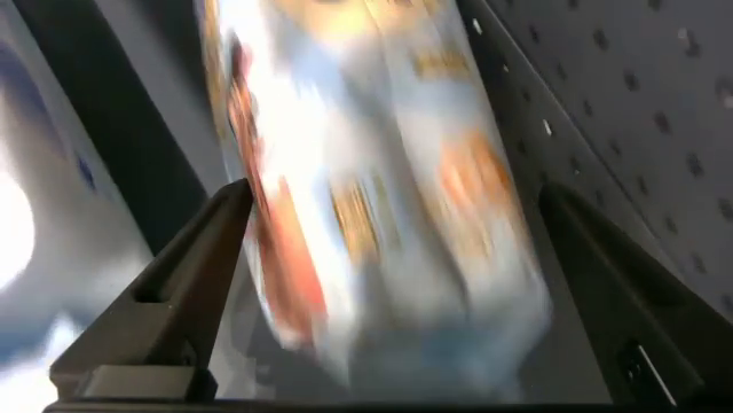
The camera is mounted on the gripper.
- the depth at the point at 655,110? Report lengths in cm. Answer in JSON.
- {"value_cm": 17.7}
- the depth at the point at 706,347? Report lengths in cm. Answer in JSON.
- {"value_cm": 6.8}
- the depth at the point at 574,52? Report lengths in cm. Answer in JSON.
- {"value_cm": 19.6}
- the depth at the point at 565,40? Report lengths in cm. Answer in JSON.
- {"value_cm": 19.8}
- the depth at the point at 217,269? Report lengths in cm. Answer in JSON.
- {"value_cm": 9.6}
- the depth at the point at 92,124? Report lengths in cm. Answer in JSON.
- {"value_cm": 17.6}
